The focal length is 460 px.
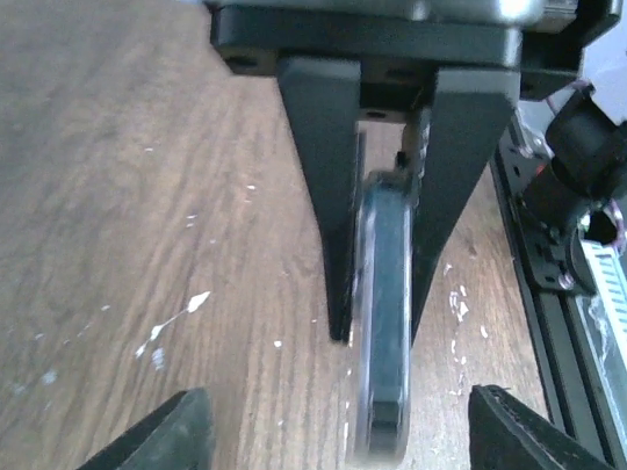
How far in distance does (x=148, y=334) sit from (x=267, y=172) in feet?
0.632

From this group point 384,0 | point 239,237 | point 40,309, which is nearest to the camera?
point 384,0

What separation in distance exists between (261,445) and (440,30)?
0.280 m

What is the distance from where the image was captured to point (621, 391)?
0.378m

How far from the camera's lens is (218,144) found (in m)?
0.456

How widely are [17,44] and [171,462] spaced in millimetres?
545

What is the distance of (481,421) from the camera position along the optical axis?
8.5 centimetres

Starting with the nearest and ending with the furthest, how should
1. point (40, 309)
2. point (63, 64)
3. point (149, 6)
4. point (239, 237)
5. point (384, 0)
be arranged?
1. point (384, 0)
2. point (40, 309)
3. point (239, 237)
4. point (63, 64)
5. point (149, 6)

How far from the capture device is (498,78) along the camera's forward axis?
3.99 inches

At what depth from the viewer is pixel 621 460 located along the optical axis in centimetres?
34.1

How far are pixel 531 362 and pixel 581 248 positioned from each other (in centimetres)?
16.0

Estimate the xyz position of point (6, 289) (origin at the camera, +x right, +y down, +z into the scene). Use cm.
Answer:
(-21.7, 3.9, 32.9)

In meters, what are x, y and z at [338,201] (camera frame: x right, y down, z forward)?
(0.006, -0.008, 0.116)

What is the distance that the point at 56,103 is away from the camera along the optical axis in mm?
444

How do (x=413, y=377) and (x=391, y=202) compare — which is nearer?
(x=391, y=202)

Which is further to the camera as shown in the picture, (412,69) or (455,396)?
(455,396)

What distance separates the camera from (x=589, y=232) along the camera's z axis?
1.623 feet

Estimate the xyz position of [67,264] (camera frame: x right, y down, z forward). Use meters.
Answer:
(-0.185, 0.022, 0.350)

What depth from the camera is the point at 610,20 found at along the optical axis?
0.104m

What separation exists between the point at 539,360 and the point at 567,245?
14.2cm

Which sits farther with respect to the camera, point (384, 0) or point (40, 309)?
point (40, 309)

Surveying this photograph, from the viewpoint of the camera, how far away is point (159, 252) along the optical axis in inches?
14.64

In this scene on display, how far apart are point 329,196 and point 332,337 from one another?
0.043 metres
